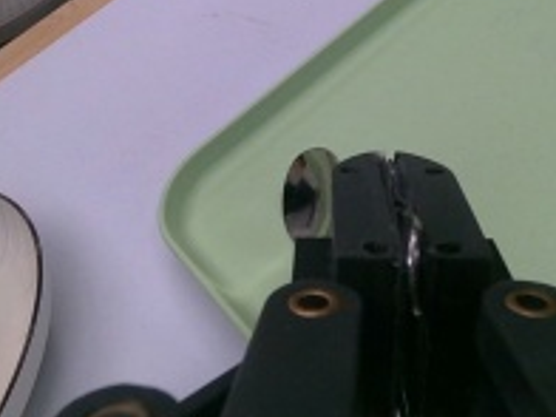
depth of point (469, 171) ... 220 mm
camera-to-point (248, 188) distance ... 257 mm
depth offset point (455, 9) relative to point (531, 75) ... 41 mm
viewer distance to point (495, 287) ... 74 mm
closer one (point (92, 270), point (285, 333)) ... Point (285, 333)
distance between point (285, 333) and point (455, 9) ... 248 mm
